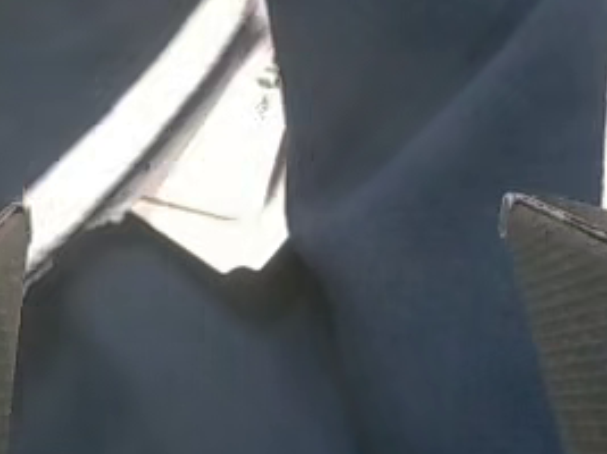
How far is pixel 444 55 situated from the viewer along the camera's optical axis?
20.4 cm

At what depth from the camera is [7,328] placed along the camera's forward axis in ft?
0.289

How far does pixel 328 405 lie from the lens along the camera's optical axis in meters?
0.183

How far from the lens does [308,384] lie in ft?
0.609

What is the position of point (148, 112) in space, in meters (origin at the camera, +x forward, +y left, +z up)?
(0.199, 0.035, 0.026)

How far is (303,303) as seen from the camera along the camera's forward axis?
0.647 feet

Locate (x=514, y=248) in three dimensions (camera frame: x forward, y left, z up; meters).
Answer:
(0.105, -0.023, -0.002)

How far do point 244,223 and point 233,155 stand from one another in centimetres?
1.8

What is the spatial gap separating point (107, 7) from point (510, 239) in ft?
0.456

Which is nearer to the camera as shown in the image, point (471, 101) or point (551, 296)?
point (551, 296)

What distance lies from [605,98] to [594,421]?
0.107 meters

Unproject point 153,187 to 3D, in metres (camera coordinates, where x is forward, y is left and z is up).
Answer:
(0.203, 0.034, 0.009)

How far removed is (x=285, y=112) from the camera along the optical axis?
0.213 metres

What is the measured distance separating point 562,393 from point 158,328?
105 mm

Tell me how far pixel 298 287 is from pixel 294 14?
0.220 ft

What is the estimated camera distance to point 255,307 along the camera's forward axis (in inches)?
7.70

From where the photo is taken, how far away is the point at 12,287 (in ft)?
0.296

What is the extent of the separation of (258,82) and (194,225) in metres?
0.041

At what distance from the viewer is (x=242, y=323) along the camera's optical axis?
192 millimetres
